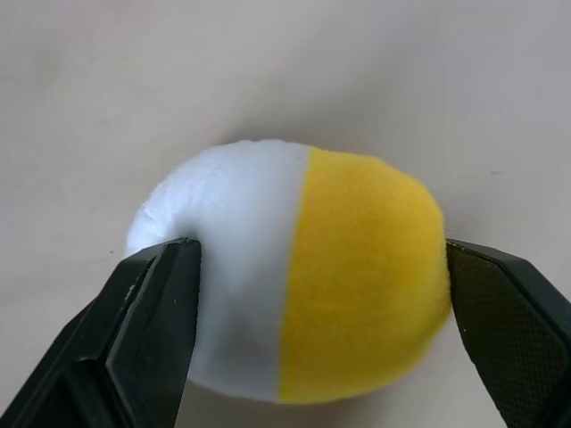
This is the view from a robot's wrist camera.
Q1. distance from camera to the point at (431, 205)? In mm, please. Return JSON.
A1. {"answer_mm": 91}

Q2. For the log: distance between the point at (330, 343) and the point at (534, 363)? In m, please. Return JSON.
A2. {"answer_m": 0.038}

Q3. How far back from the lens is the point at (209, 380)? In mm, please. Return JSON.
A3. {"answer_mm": 87}

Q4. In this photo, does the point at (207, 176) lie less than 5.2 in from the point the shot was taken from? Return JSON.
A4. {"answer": true}

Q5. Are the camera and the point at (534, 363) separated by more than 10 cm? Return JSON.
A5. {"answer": false}

